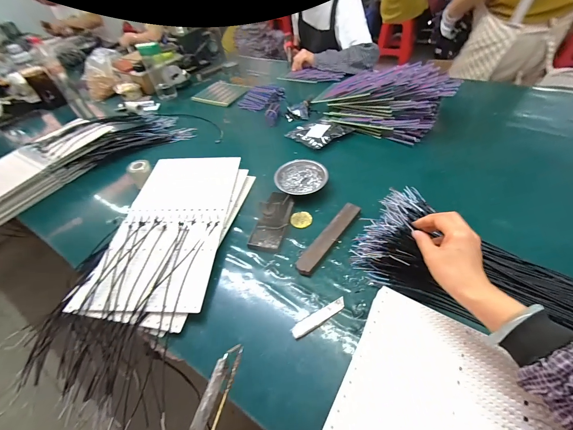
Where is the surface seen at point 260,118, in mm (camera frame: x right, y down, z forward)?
(-90, -330, 884)

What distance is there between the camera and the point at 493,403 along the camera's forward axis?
31.3 centimetres

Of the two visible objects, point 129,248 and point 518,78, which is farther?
point 518,78

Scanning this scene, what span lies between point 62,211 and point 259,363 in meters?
0.73

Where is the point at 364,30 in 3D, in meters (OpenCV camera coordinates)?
(0.331, -0.782, 1.090)

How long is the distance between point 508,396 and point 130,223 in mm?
698

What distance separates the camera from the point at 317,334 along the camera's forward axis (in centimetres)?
42.1

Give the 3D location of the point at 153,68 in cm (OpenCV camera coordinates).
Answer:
(-56.0, -61.3, 108.1)

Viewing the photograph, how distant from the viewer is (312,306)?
1.480 feet

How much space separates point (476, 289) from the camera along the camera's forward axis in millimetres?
317

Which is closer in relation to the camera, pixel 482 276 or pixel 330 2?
pixel 482 276

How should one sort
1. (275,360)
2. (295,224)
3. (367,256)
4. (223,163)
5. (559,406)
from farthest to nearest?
(223,163), (295,224), (367,256), (275,360), (559,406)

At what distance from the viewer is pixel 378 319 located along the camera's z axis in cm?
39.1

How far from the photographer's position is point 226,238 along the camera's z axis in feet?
1.87

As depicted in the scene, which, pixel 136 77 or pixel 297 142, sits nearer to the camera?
pixel 297 142

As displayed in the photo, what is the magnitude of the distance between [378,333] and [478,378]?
12.6 centimetres

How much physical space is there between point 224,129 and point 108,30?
212.6 centimetres

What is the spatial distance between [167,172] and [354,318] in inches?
22.84

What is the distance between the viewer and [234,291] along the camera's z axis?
0.48m

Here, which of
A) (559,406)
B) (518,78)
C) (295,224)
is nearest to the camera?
(559,406)

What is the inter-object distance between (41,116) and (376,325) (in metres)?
1.54

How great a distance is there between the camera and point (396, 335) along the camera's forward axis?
1.220 ft

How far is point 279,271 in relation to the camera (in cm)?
50.6
